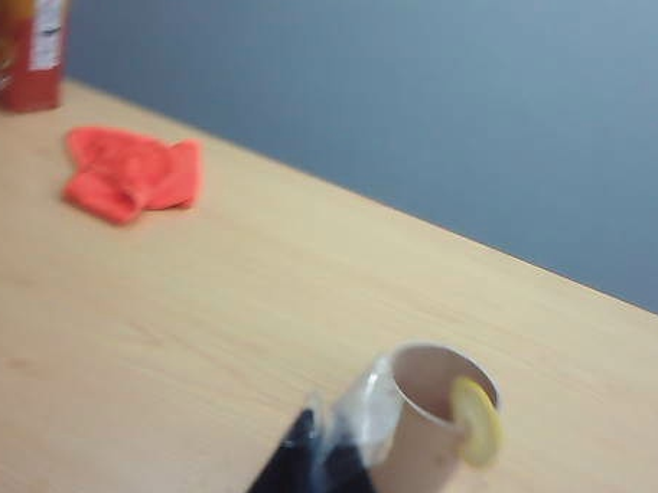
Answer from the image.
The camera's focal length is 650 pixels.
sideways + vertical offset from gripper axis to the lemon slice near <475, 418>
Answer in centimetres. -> right by 6.1 centimetres, down by 23.5 centimetres
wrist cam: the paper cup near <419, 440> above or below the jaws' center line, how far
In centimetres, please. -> down by 25.6 centimetres
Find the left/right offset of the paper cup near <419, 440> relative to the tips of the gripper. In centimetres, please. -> right by 2.8 centimetres
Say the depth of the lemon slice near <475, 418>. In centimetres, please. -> 38.8 centimetres
